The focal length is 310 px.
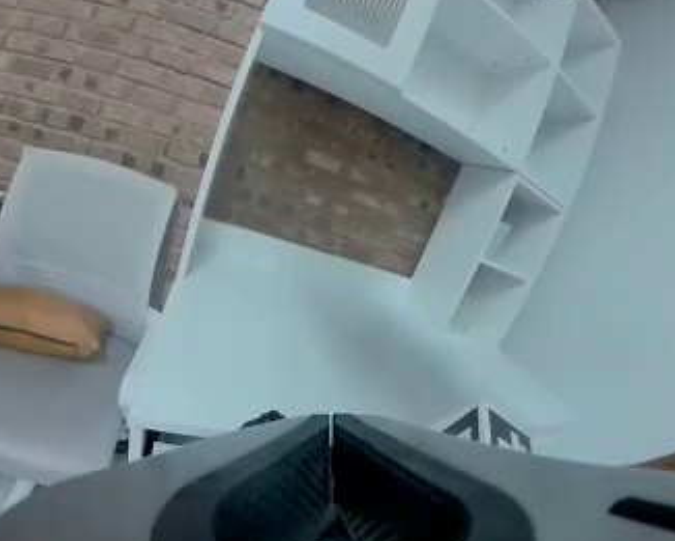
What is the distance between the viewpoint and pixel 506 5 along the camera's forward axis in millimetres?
751

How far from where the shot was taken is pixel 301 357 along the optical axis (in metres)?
0.50

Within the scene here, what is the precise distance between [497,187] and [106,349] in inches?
43.54

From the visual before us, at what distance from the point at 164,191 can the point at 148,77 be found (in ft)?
0.96

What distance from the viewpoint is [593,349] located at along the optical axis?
0.87 meters

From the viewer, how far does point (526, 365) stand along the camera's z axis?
3.457 feet

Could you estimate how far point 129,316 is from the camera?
705mm

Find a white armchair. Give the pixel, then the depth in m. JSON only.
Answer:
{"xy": [96, 226], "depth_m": 0.653}

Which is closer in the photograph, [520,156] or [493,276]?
[520,156]

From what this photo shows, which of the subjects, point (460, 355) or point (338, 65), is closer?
point (338, 65)

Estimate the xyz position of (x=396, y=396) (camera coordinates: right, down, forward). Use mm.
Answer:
(98, 209, 498)

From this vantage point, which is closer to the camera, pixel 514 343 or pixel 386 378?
pixel 386 378

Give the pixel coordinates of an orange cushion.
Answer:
[30,320]

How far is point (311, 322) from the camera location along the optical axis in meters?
0.62

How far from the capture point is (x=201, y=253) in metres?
0.71

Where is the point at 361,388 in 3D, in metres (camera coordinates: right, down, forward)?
(0.038, 0.188, 0.484)

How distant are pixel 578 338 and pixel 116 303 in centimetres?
140.2

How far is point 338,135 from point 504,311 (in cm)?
75.3

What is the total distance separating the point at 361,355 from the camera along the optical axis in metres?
0.58
